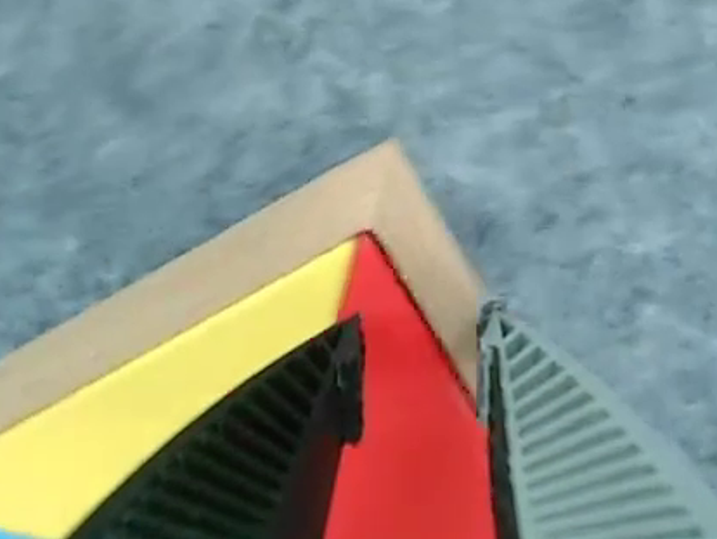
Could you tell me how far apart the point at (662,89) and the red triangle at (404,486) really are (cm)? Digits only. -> 7.9
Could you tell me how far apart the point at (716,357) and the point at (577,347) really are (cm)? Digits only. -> 2.5
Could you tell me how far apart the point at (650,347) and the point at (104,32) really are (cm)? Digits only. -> 10.5
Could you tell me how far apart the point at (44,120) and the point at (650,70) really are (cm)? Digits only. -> 9.7
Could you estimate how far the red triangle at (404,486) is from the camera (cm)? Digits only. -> 13.7
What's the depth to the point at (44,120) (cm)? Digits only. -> 12.8
